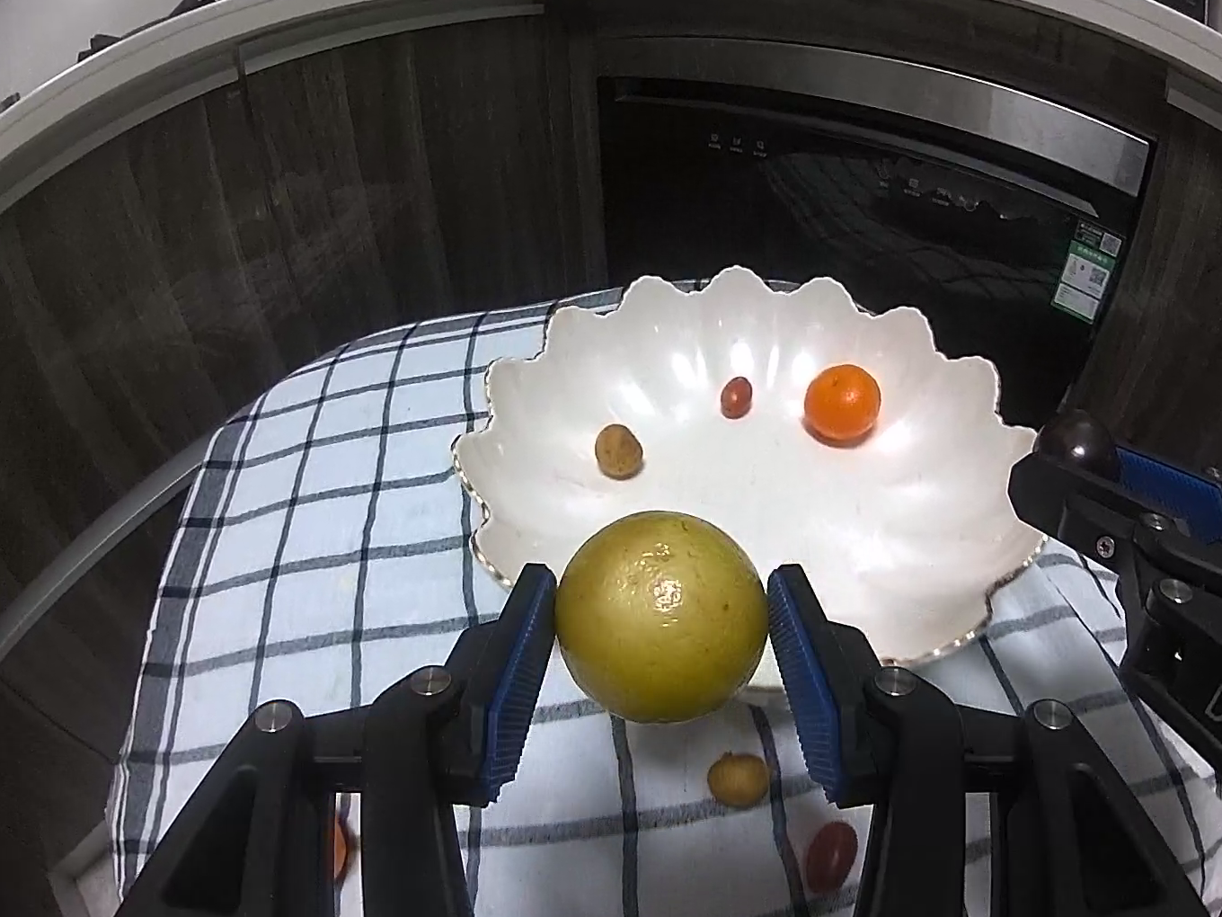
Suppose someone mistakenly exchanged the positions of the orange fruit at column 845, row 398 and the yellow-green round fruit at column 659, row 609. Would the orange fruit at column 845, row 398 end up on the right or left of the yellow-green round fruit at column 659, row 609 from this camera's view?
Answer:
Left
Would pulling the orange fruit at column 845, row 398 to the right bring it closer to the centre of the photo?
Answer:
No
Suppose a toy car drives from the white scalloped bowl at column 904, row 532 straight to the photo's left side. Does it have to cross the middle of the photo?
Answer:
Yes
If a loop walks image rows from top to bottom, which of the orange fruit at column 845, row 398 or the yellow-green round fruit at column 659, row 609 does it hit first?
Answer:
The orange fruit
